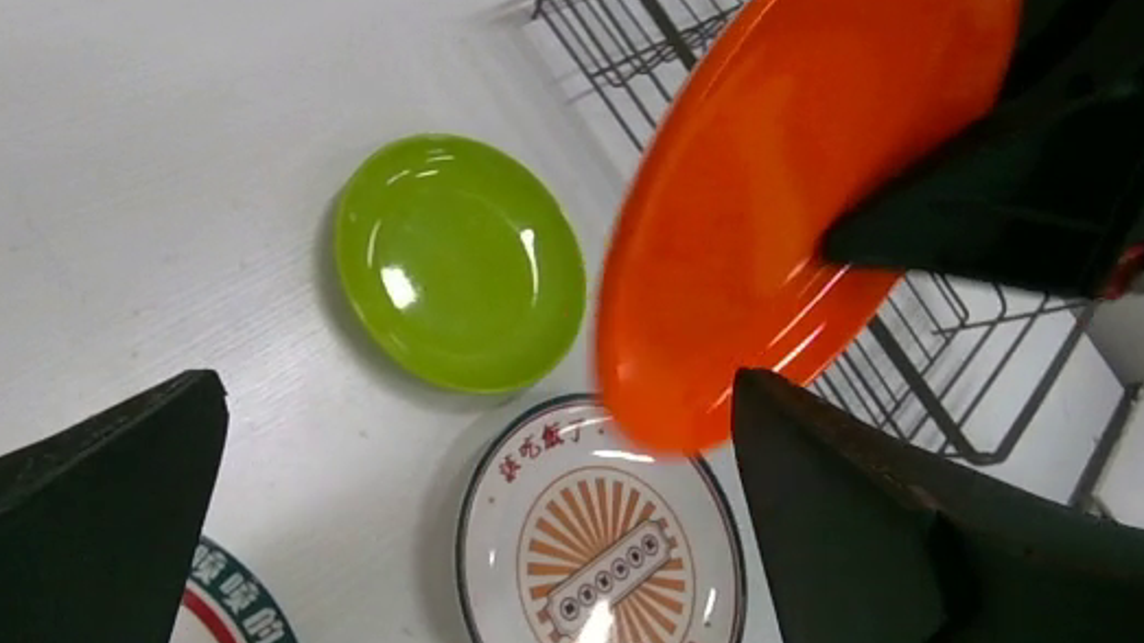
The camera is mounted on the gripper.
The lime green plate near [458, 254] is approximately 6 in in width.
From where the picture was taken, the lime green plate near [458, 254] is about 19 in away.
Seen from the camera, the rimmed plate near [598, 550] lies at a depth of 18 in.
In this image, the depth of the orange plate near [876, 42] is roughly 8 in.
